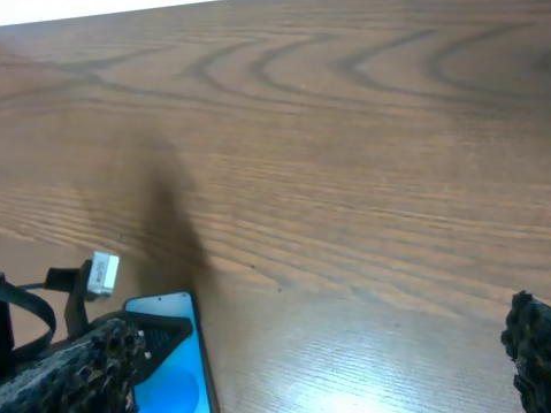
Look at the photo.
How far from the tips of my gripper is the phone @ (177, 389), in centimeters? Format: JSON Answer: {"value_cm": 32.3}
